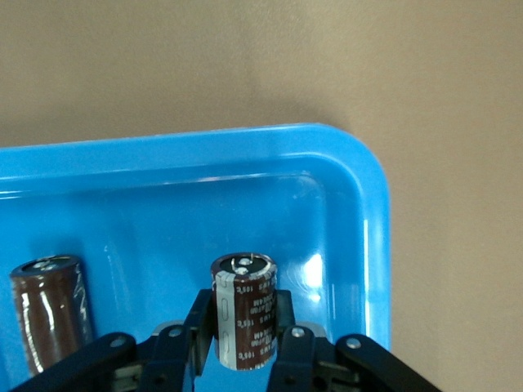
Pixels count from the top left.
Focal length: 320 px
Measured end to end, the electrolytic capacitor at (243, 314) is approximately 52mm.
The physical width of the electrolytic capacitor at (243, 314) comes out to 27mm.
